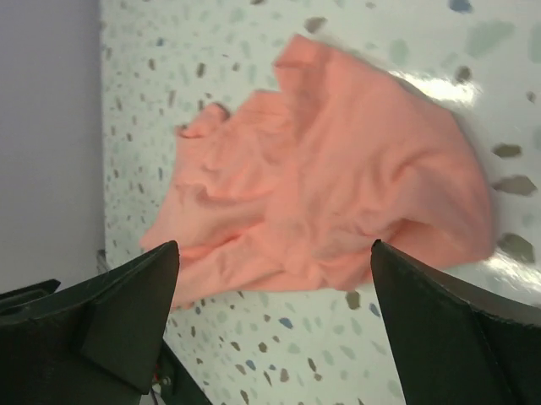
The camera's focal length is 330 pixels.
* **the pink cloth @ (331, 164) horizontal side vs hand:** Right.
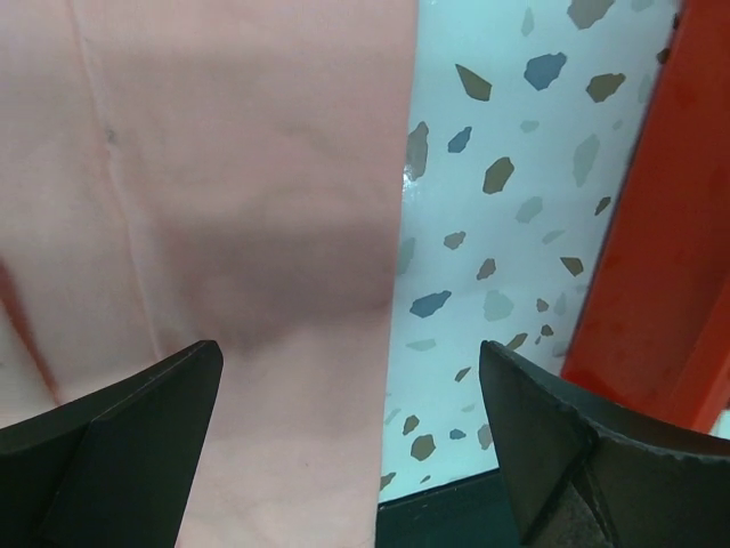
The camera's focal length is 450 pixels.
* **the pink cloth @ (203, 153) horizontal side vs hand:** Left.
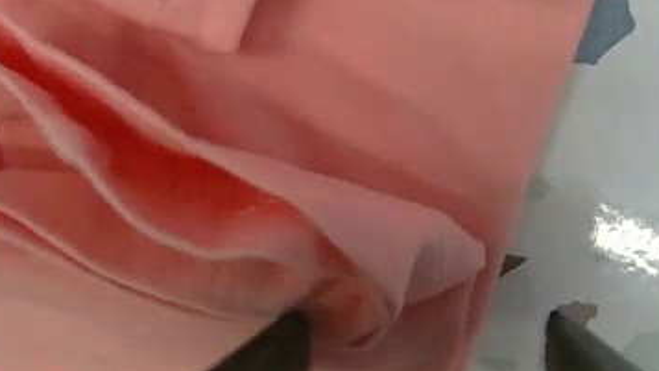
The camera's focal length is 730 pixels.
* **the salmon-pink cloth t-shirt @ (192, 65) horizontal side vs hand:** Left.
